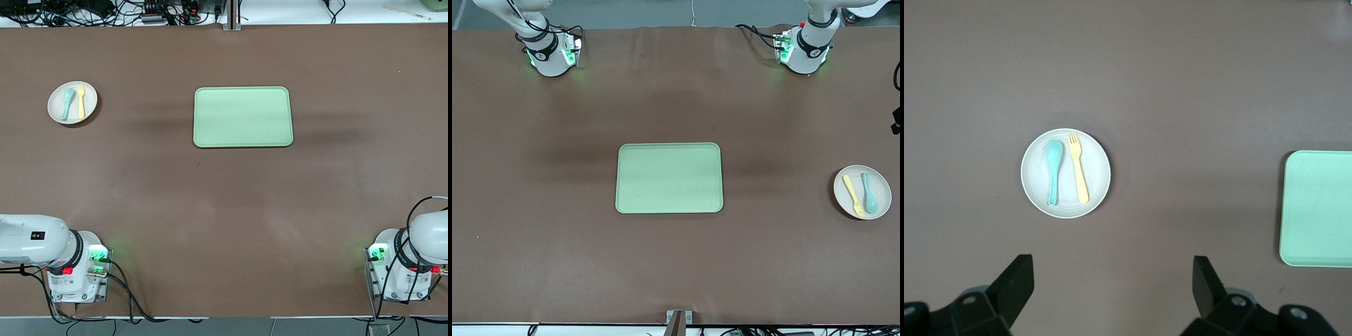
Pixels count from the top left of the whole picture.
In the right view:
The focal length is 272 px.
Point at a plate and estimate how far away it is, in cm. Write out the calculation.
Pixel: (1034, 176)
Edges: (1066, 128), (1066, 218)
Span in the image = 218 - 128 = 90 px
True span ~ 20.3 cm
Distance = focal length * true span / span in the image = 272 * 20.3 / 90 = 61.4 cm
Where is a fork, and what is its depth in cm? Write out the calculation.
Pixel: (1080, 176)
Edges: (1072, 132), (1085, 203)
Span in the image = sqrt((1085 - 1072)**2 + (203 - 132)**2) = 72 px
True span ~ 16.4 cm
Distance = focal length * true span / span in the image = 272 * 16.4 / 72 = 62.0 cm
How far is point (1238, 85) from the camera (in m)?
0.60
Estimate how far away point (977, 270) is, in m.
0.64
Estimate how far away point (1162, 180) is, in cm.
62.0
